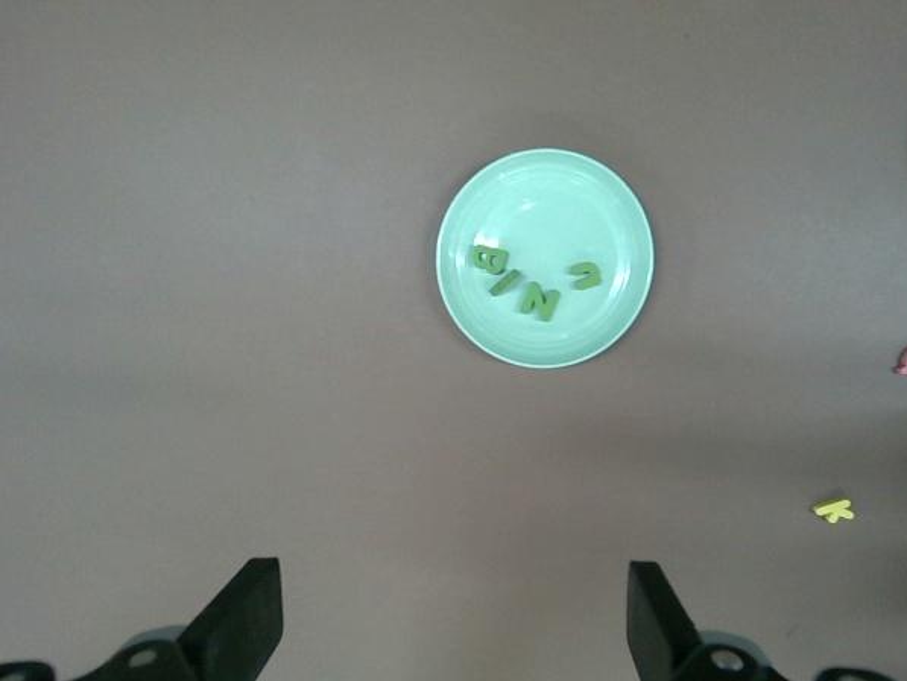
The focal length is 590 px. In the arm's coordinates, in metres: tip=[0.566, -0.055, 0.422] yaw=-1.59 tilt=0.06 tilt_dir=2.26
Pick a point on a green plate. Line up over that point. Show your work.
Green plate: pixel (544, 257)
Going straight down, the gripper lands at: (500, 379)
Gap right in the image ~ 0.045 m
Gap up in the image ~ 0.118 m
Image right, in the arm's axes = (cos(yaw), sin(yaw)) = (cos(-1.59), sin(-1.59)) = (-0.019, -1.000)
Image up, in the arm's axes = (-sin(yaw), cos(yaw)) = (1.000, -0.019)
Move = gap right * image right + gap up * image up = 0.045 * (-0.019, -1.000) + 0.118 * (1.000, -0.019) = (0.117, -0.047) m
Goal = tip + move = (0.566, -0.055) + (0.117, -0.047) = (0.683, -0.102) m
Distance to move = sqrt(0.117**2 + (-0.047)**2) = 0.126 m
Already lined up (within 0.02 m)? 0.126 >= 0.02, so no
